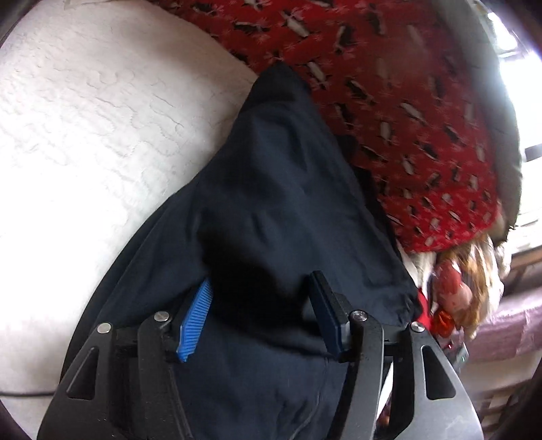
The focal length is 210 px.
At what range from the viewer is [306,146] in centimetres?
15.5

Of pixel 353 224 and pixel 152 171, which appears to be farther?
pixel 353 224

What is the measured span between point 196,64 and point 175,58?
0.03m

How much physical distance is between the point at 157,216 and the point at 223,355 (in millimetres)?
110

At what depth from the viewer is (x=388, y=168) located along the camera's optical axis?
12.89 inches

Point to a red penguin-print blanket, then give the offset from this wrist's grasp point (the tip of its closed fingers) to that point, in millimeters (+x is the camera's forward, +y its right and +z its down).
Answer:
[389,101], offset (97, 186, -219)

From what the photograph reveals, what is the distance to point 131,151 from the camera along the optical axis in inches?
4.73

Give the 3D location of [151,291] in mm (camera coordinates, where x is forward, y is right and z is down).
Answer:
(103, -65, 38)

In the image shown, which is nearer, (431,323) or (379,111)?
(379,111)

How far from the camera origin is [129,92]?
0.401ft

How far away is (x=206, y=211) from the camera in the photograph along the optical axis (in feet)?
0.40

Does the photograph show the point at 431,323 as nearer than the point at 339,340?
No

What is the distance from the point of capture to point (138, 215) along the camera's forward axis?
0.386 feet

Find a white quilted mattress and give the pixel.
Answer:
[84, 118]

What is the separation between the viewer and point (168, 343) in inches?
2.37

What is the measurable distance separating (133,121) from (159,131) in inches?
0.94

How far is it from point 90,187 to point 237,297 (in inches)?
4.81

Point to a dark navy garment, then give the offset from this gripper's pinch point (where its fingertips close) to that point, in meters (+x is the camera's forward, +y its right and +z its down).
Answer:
(271, 189), offset (-0.008, 0.004, -0.056)

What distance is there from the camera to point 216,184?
0.416 ft

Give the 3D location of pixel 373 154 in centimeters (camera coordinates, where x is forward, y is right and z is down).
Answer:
(31.7, 19.2, -12.4)
